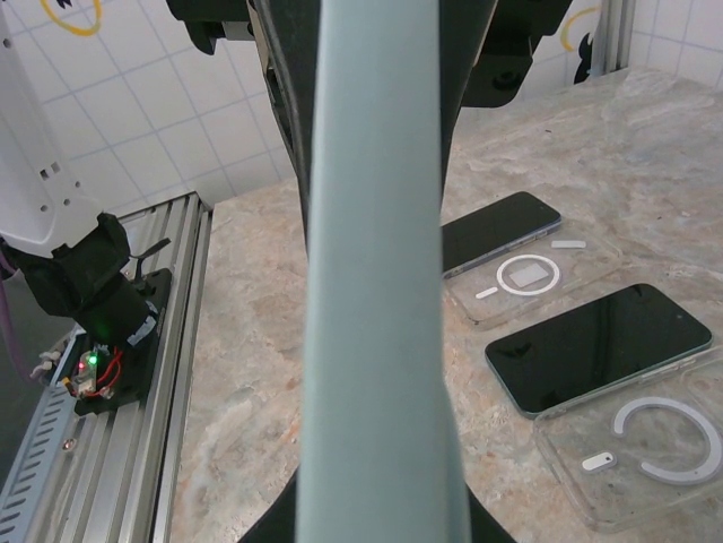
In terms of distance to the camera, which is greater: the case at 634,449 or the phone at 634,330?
That would be the phone.
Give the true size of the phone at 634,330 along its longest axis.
Maybe 14.5 cm.
